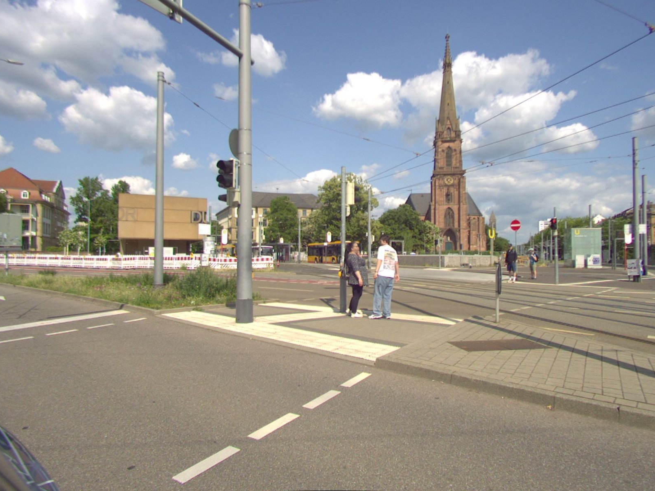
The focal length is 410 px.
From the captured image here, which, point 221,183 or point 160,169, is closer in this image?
point 221,183

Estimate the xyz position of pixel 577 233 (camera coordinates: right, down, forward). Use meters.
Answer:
(26.60, -1.30, 42.95)

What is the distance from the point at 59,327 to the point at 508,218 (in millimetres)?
20445

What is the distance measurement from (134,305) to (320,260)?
45367 millimetres

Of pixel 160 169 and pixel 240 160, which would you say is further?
pixel 160 169

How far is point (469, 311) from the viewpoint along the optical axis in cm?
1011

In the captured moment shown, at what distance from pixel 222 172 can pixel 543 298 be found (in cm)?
1058

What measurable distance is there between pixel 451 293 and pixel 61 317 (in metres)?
12.0

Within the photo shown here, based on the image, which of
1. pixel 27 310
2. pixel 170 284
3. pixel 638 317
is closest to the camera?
pixel 638 317

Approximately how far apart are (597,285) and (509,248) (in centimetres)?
419

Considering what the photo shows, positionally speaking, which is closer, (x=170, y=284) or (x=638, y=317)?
(x=638, y=317)

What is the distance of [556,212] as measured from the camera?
19.3 meters

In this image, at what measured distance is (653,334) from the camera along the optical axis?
692cm

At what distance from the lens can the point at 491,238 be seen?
49.3 meters

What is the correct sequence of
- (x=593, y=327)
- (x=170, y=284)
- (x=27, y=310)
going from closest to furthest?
(x=593, y=327) → (x=27, y=310) → (x=170, y=284)

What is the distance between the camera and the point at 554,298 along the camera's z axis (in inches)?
519

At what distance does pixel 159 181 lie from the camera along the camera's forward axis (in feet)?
44.0

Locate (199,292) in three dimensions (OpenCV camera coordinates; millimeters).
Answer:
(-3528, 1255, 11334)

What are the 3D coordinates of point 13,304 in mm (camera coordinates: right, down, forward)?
(-8725, 1594, 11558)

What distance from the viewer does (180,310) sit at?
31.4ft

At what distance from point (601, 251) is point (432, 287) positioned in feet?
112

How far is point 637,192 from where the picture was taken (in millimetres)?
21792

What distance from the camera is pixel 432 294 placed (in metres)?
14.3
